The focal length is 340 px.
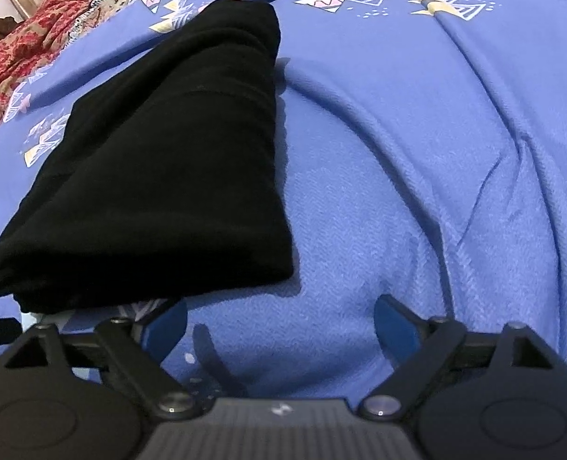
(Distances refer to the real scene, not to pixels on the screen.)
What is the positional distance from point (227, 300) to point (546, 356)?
0.134 m

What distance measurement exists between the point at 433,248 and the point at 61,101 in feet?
2.456

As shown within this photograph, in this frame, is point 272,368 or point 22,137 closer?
point 272,368

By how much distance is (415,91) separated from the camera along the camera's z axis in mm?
202

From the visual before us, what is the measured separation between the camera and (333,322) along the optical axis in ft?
0.462

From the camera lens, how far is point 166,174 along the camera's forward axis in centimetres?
14.9

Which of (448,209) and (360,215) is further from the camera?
(360,215)

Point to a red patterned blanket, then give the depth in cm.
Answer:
(29,31), 73.2 cm

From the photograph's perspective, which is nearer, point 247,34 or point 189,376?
point 189,376

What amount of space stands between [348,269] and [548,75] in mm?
193

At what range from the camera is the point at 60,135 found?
1.421 feet

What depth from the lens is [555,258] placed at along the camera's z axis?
4.62 inches

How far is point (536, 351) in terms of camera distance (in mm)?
68

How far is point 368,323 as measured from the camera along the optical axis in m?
0.137

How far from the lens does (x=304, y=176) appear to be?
0.191 meters

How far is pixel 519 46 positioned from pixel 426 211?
0.189 metres

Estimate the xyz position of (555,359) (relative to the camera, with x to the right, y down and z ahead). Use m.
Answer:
(0.067, 0.033, 0.062)

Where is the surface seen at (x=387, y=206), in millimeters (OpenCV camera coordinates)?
(49, -11, 160)
